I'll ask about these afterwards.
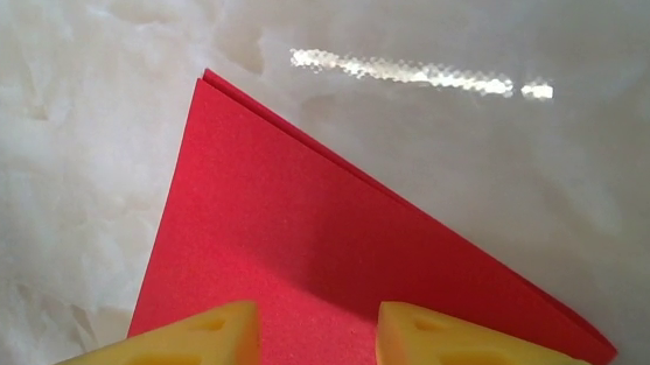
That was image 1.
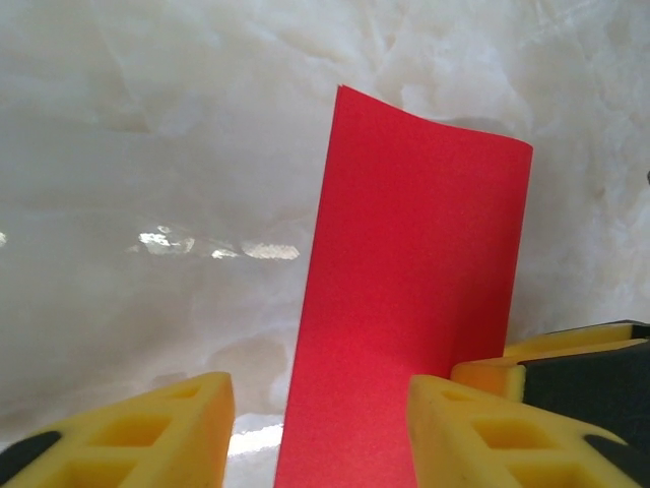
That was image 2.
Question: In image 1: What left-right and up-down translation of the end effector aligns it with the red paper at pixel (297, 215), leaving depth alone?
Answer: left: 0.5 cm, then up: 1.6 cm

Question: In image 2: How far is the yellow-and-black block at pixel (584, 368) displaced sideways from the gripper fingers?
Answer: right: 6.4 cm

